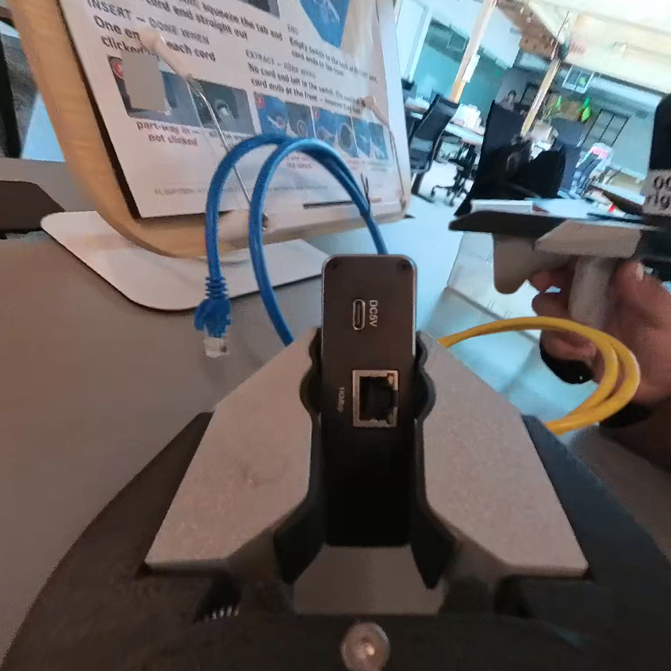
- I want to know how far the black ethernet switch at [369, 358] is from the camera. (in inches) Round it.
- 4in
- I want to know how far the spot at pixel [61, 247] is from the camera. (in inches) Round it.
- 13in
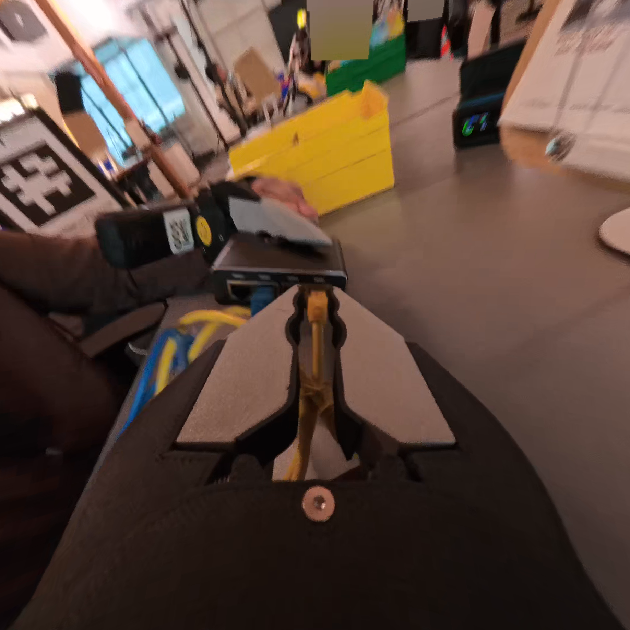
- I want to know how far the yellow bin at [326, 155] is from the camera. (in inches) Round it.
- 14in
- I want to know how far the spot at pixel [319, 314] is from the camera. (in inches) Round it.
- 5in
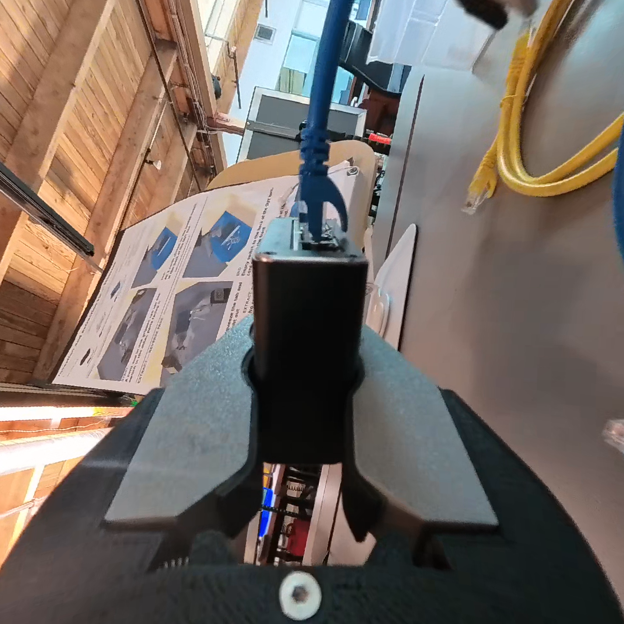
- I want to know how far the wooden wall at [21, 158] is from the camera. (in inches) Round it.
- 117in
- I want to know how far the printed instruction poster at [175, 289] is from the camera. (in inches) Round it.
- 17in
